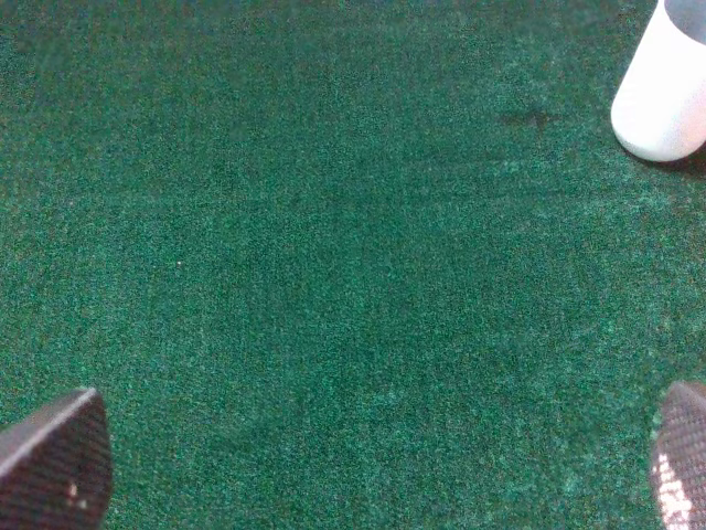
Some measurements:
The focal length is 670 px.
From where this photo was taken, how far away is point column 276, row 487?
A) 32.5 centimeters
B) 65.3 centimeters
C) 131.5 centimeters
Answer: A) 32.5 centimeters
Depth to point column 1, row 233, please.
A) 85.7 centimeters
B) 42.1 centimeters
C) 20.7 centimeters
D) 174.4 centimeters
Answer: B) 42.1 centimeters
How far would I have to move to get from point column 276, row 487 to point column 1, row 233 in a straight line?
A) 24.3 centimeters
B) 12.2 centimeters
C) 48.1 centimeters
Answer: A) 24.3 centimeters
